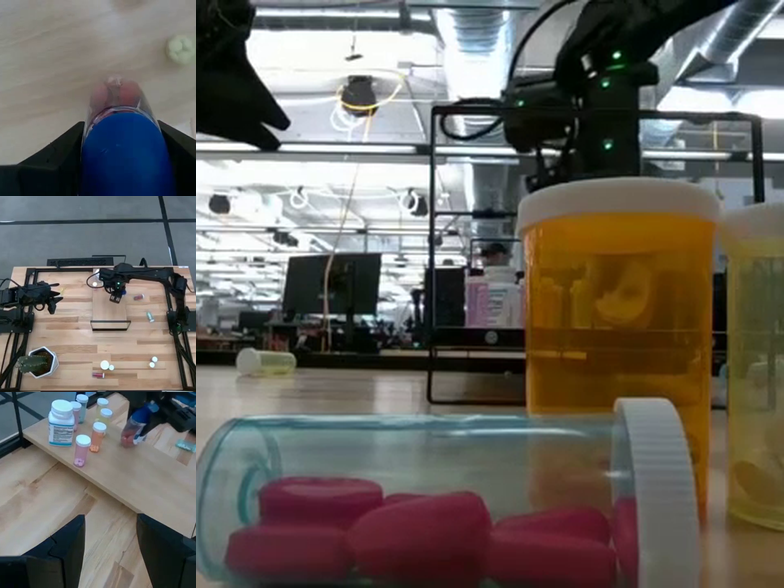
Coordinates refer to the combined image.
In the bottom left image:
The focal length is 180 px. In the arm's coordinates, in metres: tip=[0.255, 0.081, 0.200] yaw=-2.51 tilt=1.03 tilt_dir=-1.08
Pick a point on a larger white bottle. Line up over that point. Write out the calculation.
Larger white bottle: pixel (60, 423)
Going straight down, the gripper lands at: (70, 586)
Gap right in the picture ~ -0.053 m
Gap up in the picture ~ 0.253 m
Picture right, in the arm's axes = (cos(yaw), sin(yaw)) = (cos(-2.51), sin(-2.51)) = (-0.807, -0.590)
Picture up, in the arm's axes = (-sin(yaw), cos(yaw)) = (0.590, -0.807)
Move = gap right * picture right + gap up * picture up = -0.053 * (-0.807, -0.590) + 0.253 * (0.590, -0.807) = (0.192, -0.173) m
Target = tip + move = (0.255, 0.081) + (0.192, -0.173) = (0.447, -0.092) m
Length of the move = sqrt(0.192**2 + (-0.173)**2) = 0.258 m
Lined up before moving (within 0.02 m)? 0.258 >= 0.02, so no
